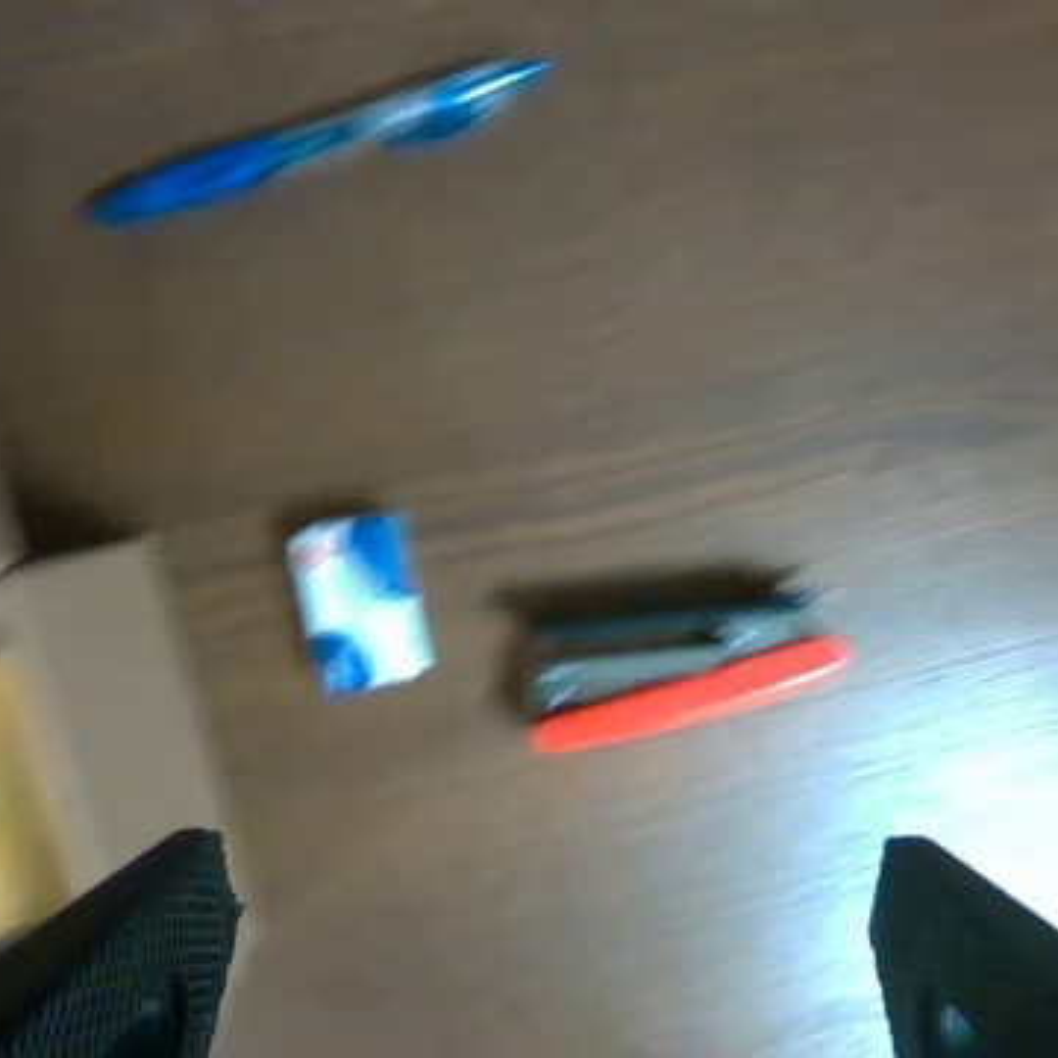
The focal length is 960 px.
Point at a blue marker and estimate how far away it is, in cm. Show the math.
Pixel: (430, 113)
Opposite edges: (89, 216), (533, 79)
Span in pixels = sqrt((533 - 89)^2 + (216 - 79)^2) = 465 px
Actual span: about 14.5 cm
Depth = focal length * actual span / span in pixels = 960 * 14.5 / 465 = 29.9 cm
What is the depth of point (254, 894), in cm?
31.6
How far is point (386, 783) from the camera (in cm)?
31.8
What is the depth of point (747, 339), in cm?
32.0
